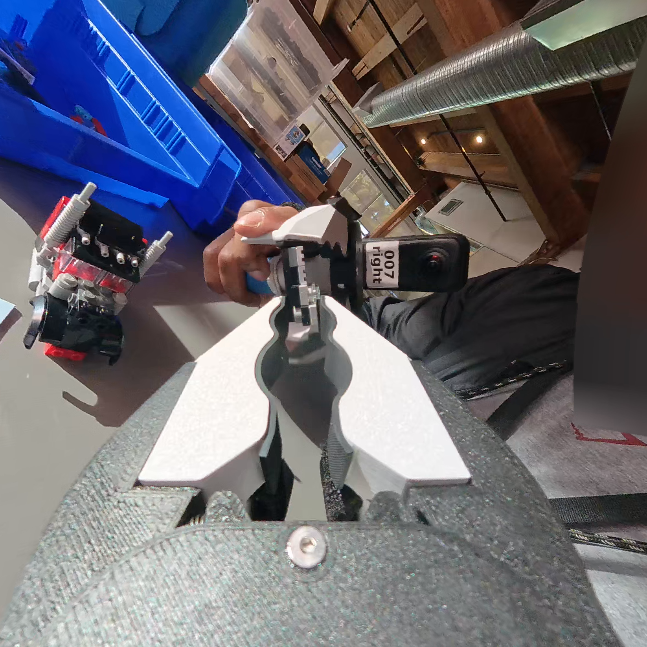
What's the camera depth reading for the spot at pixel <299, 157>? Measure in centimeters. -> 159.0
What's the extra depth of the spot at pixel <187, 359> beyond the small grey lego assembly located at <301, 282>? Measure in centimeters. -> 8.8
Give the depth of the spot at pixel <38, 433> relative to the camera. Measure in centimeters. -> 12.0
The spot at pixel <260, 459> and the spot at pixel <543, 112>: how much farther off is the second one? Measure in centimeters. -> 353.4
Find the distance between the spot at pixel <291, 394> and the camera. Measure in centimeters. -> 31.0
